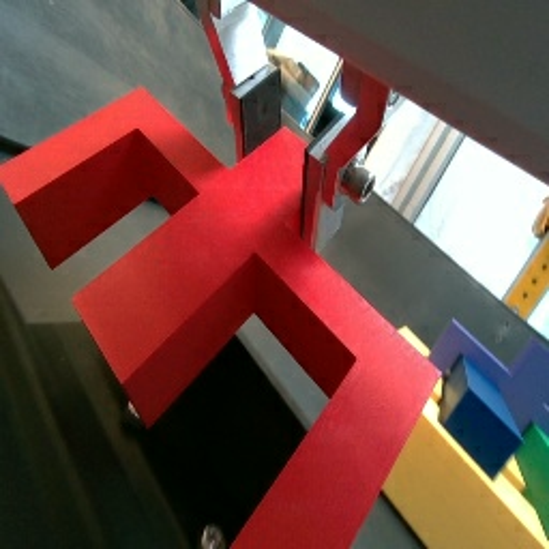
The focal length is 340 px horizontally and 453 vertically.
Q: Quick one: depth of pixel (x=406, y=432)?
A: 8.8 cm
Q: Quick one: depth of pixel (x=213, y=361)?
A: 15.2 cm
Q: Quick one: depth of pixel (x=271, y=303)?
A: 12.1 cm
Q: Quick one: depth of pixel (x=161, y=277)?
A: 10.7 cm
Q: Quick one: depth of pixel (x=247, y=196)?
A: 12.7 cm
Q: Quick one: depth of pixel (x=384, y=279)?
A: 54.4 cm
